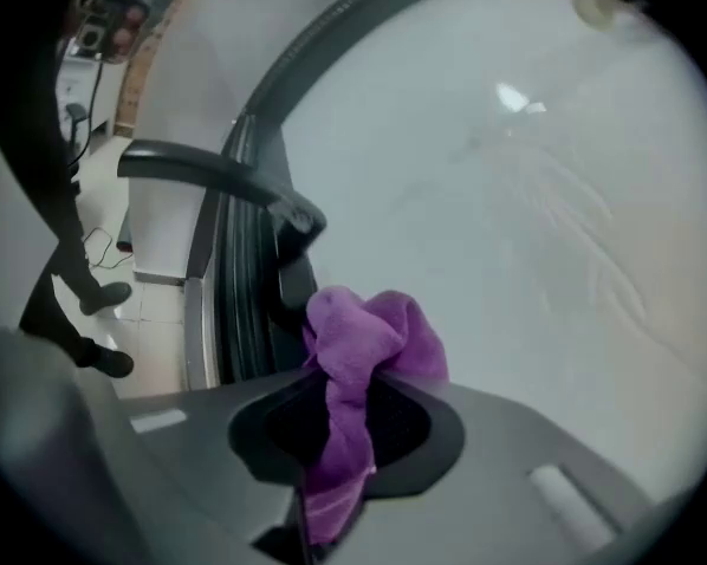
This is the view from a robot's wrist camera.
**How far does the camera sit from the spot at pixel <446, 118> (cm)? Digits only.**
12.4

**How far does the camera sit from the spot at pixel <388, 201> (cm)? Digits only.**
15.6

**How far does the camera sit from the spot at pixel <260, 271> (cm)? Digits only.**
14.1

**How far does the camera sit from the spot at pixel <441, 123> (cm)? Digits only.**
12.7

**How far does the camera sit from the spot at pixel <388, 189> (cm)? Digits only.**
15.7

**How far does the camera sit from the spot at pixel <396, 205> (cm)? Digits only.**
15.1

